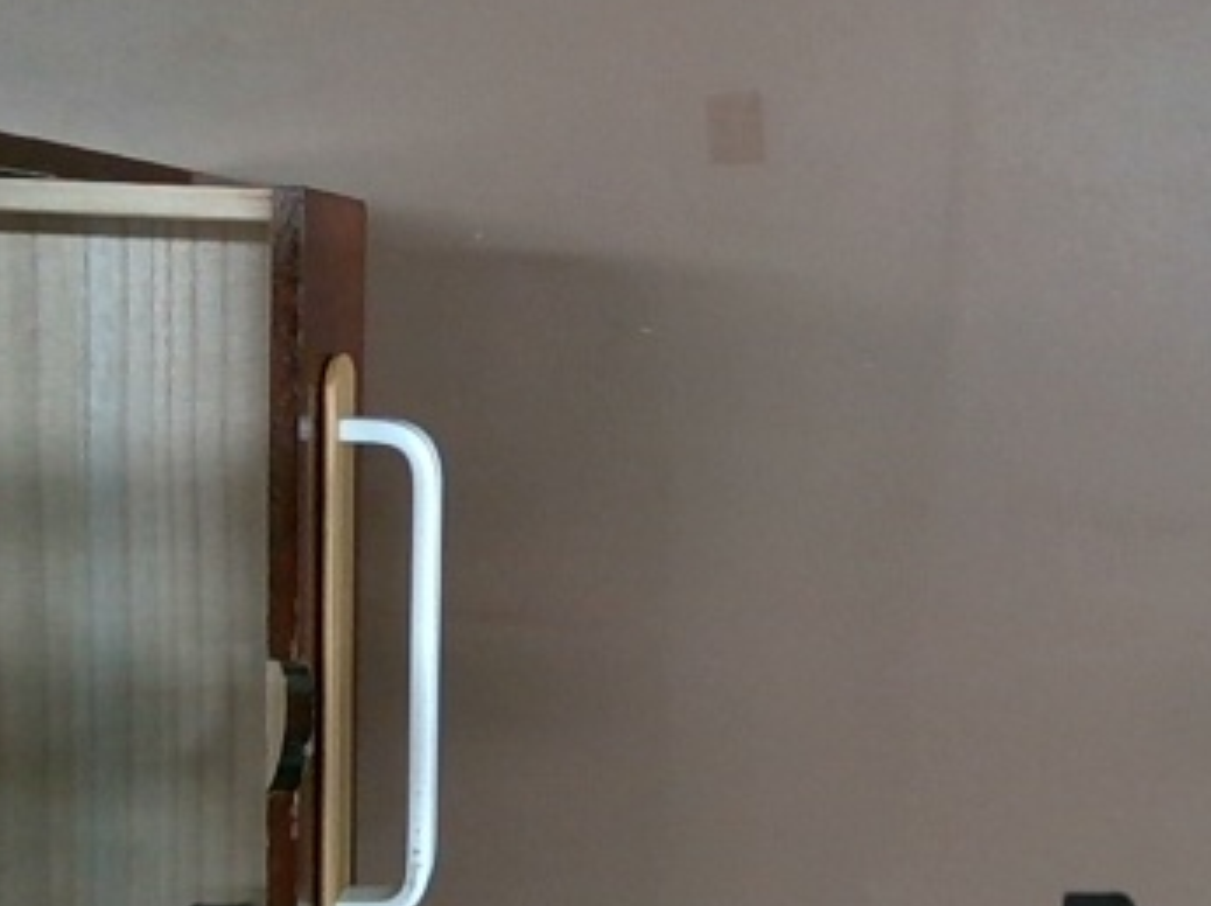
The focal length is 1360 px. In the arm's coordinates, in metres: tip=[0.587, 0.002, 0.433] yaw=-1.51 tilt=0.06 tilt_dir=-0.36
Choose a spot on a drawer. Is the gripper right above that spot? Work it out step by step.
Drawer: pixel (99, 610)
Where the gripper would land: (696, 429)
Error right in the picture: about -0.200 m
Error up in the picture: about -0.042 m
Picture right, in the arm's axes = (cos(yaw), sin(yaw)) = (cos(-1.51), sin(-1.51)) = (0.061, -0.998)
Picture up, in the arm's axes = (-sin(yaw), cos(yaw)) = (0.998, 0.061)
Move = error right * picture right + error up * picture up = -0.200 * (0.061, -0.998) + (-0.042) * (0.998, 0.061) = (-0.054, 0.197) m
Goal = tip + move = (0.587, 0.002) + (-0.054, 0.197) = (0.533, 0.199) m
Distance to move = sqrt((-0.054)^2 + 0.197^2) = 0.204 m
Lined up (within 0.02 m)? 0.204 >= 0.02, so no
